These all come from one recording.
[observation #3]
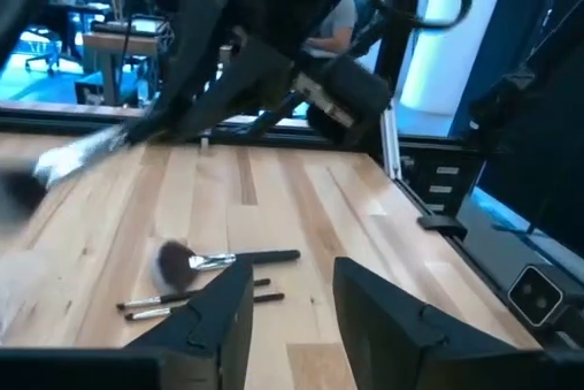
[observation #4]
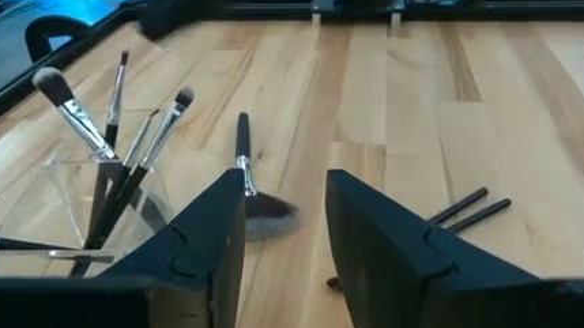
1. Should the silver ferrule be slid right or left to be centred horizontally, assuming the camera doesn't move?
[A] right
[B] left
A
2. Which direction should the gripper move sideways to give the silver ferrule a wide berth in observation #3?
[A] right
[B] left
A
